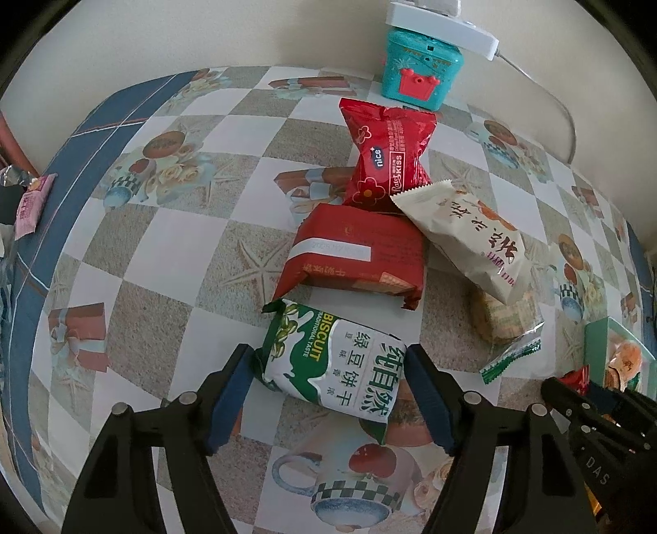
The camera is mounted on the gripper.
how much farther the worktop at (173,263) is than the dark red pack at (353,259) (cm): 2
the white pouch at (468,234) depth value (cm): 11
depth reading for the green-and-white biscuit pack at (333,366) (cm): 11
depth to the bright red pouch at (386,156) (cm): 13
distance to pixel (213,93) minus distance to pixel (336,148) (cm): 3
less depth (pixel (299,223) vs pixel (406,404)): pixel (406,404)
extra camera distance pixel (339,154) compared to pixel (460,191) (cm): 4
depth to pixel (338,446) (cm): 11
